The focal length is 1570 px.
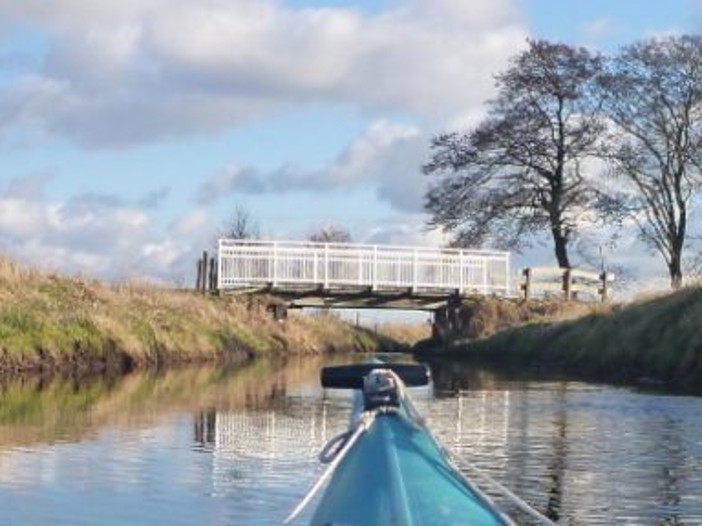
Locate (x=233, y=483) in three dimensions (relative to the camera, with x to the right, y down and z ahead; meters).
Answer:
(-0.67, 1.26, 8.99)

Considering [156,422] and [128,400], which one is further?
[128,400]

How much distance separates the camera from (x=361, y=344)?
45816mm

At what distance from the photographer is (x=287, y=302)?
43.1 metres

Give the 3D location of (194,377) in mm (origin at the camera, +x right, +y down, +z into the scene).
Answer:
(-2265, 1657, 22849)

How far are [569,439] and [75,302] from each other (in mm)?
17775

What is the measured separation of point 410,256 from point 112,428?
3047 cm

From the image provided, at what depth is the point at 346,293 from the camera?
139 ft

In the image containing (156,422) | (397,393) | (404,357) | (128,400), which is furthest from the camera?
(404,357)

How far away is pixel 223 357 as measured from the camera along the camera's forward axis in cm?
3206

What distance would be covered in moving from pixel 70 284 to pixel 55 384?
11963mm

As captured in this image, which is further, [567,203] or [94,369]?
[567,203]

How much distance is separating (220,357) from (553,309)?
43.4ft

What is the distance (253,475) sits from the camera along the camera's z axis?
30.9ft

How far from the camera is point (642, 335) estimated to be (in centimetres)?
2681

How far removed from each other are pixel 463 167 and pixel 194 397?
1110 inches

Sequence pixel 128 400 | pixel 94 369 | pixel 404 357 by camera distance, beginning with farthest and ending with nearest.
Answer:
pixel 404 357
pixel 94 369
pixel 128 400

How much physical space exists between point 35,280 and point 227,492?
69.6ft

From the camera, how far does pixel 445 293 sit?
43299 millimetres

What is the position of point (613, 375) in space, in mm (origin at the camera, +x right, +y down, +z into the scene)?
(4244, 1819, 25354)

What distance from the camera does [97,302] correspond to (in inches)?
1177

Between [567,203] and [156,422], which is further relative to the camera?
[567,203]

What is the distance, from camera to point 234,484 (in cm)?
891
